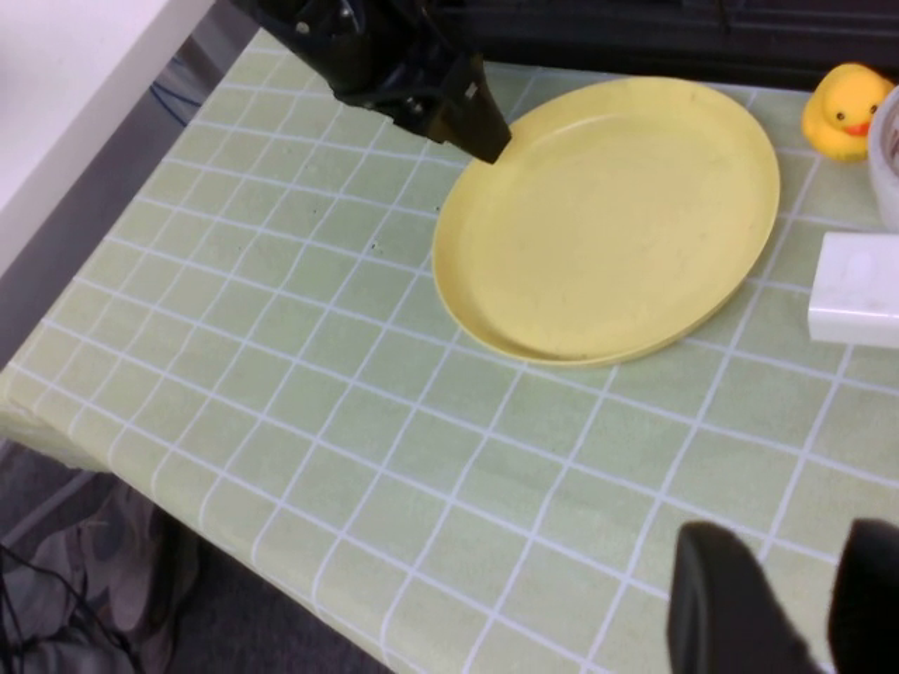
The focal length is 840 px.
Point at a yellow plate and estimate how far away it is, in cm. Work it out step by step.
Pixel: (622, 214)
Endpoints: (479, 340), (738, 105)
Apparent size = √((738 - 479)² + (340 - 105)²) = 350 px
True size ≈ 18.2 cm
Depth = focal length × true size / apparent size = 840 × 18.2 / 350 = 43.7 cm
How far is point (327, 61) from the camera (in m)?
0.410
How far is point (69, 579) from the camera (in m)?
1.295
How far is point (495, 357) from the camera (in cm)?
44.7
